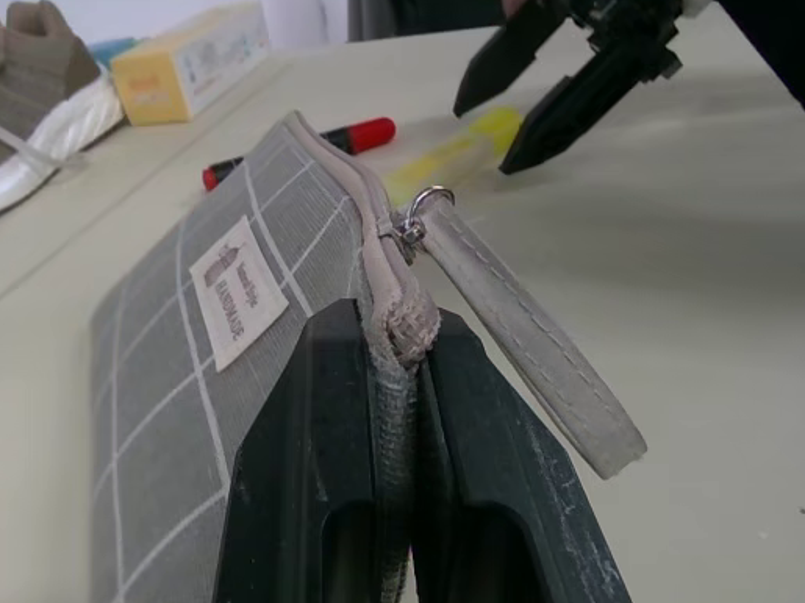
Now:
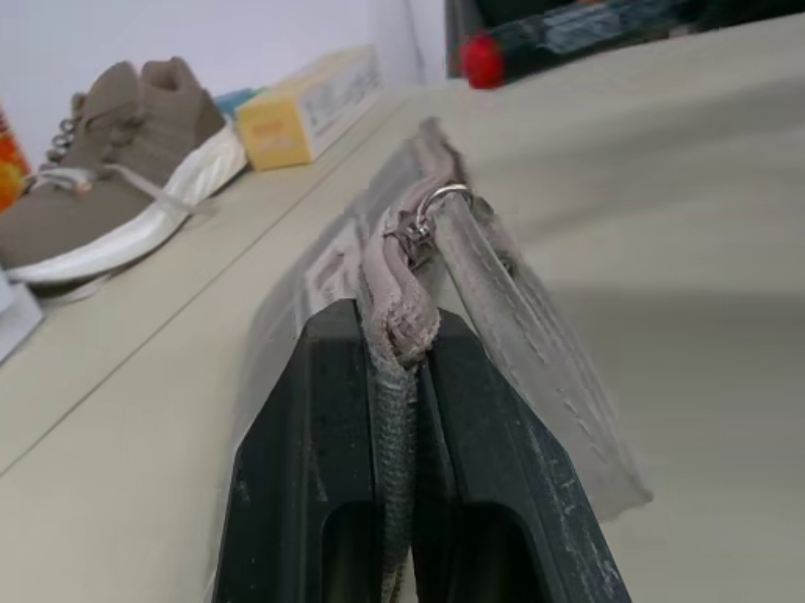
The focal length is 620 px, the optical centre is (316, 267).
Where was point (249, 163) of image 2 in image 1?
[124, 117]
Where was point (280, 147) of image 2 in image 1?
[157, 102]
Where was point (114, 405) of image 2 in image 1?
out of view
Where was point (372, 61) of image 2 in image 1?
[259, 20]
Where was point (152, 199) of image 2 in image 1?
[14, 150]
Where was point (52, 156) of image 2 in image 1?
out of view
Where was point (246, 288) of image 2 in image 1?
[104, 247]
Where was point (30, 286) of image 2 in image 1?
out of view
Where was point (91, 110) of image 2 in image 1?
out of view
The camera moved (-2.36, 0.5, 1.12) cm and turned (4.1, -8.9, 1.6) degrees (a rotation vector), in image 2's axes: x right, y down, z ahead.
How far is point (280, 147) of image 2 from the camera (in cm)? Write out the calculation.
In image 1: (157, 102)
Lens distortion: small
Without the rotation = (157, 102) rotated by (-4.1, 8.9, -1.6) degrees = (254, 156)
Shift in x = 254 - 280 = -26 px
Pixels from centre = 254 - 316 = -62 px
Depth = (focal length * move right - pixels from centre * move ahead) / shift = (620 * (-2.36) - (-62) * 1.12) / (-26) = (-1463.2 - (-69.44)) / (-26) = -1393.76 / (-26) = 53.6 cm
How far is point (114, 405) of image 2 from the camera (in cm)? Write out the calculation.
In image 1: out of view, so can't triangulate
Depth by eye ≈ 26.9 cm
